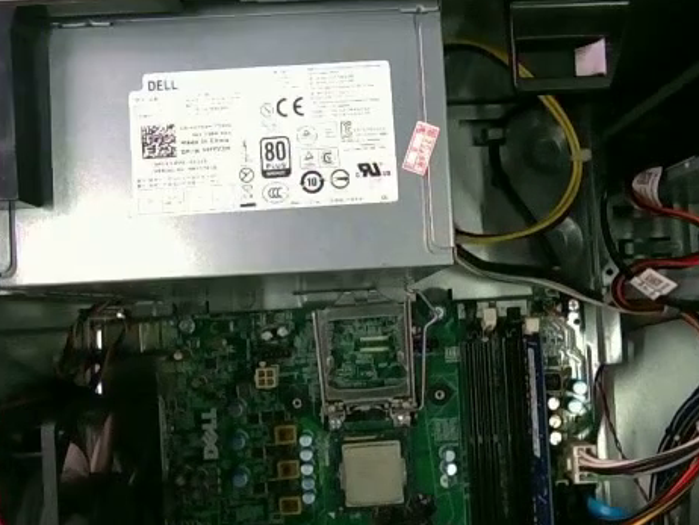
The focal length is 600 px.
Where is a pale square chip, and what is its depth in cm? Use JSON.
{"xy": [372, 466], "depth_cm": 30.8}
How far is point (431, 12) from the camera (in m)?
0.18
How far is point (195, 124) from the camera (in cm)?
17.6
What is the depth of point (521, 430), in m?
0.31
